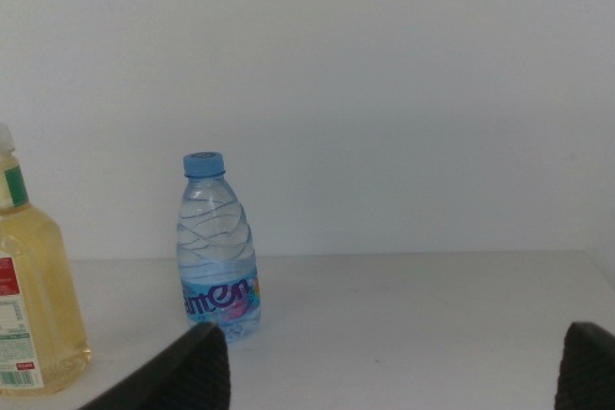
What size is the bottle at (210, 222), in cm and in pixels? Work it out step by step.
Physical size ~ 16.4 cm
Endpoints: (199, 152), (229, 340)
Size in pixels = sqrt((229 - 199)**2 + (340 - 152)**2) = 190 px
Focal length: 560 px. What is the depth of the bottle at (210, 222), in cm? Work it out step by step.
Depth = focal length * physical size / size in pixels = 560 * 16.4 / 190 = 48.3 cm
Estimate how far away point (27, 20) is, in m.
0.591
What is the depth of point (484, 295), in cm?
56.0
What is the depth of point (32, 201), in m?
0.665
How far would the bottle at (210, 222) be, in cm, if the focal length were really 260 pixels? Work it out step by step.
Depth = focal length * physical size / size in pixels = 260 * 16.4 / 190 = 22.4 cm
